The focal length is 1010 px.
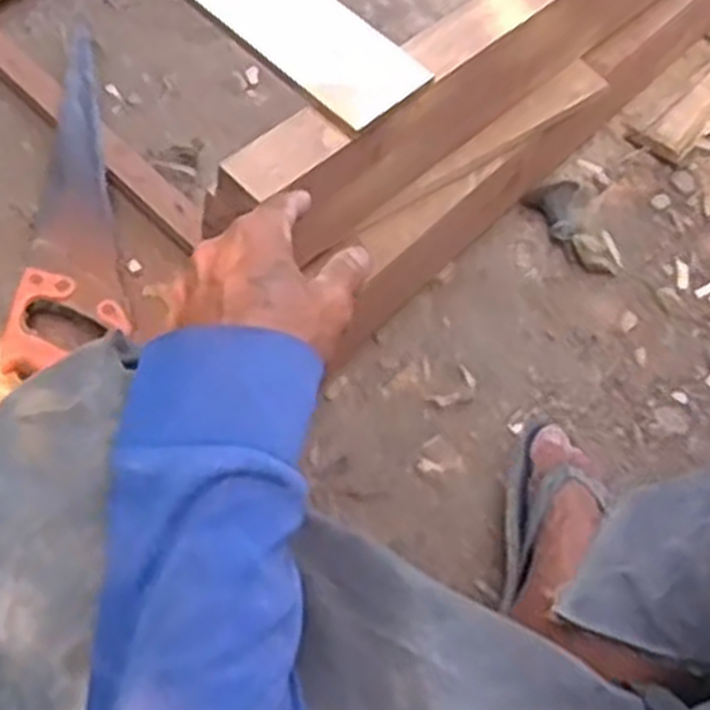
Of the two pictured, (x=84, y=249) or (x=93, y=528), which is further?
(x=84, y=249)

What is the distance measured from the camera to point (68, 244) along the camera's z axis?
947mm

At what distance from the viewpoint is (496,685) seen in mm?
522

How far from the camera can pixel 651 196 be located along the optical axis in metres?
1.080

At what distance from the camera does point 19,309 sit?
0.910 meters

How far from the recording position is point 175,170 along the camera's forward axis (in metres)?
1.013

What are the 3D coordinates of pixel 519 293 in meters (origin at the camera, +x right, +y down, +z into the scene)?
(0.160, -0.065, 1.018)

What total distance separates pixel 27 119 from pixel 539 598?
702mm

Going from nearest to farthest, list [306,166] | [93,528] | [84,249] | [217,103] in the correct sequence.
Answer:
1. [93,528]
2. [306,166]
3. [84,249]
4. [217,103]

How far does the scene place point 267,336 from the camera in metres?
0.454

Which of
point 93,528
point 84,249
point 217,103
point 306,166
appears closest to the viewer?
point 93,528

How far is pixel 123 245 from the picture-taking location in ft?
3.294

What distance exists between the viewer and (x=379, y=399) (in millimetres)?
946

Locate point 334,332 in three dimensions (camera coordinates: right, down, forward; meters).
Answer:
(-0.010, -0.013, 0.489)

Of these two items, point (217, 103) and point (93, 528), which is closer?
point (93, 528)

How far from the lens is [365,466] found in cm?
92.2

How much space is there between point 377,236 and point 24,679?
0.510 m

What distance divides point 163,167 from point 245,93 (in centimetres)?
14.7

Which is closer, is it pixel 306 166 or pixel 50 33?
pixel 306 166

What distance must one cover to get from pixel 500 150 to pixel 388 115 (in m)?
0.198

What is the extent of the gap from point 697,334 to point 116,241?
575 millimetres

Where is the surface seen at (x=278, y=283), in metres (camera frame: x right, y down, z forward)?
(-0.037, -0.035, 0.480)
